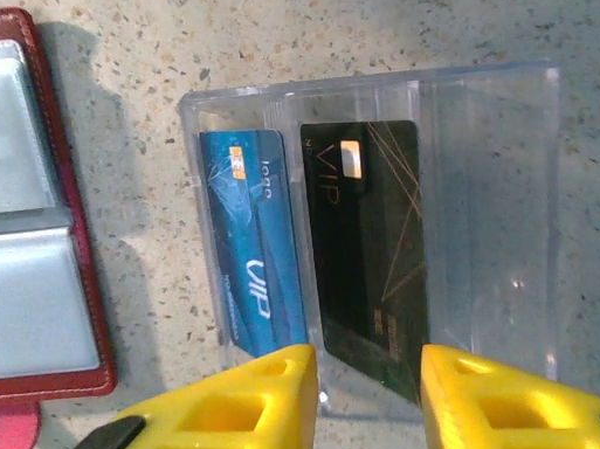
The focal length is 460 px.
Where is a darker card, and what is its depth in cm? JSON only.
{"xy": [361, 164], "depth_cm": 13.2}
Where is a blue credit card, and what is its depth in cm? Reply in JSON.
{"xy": [245, 160], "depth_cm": 14.7}
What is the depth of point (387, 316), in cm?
13.7
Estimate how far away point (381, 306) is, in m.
0.138
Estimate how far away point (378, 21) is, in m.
0.167
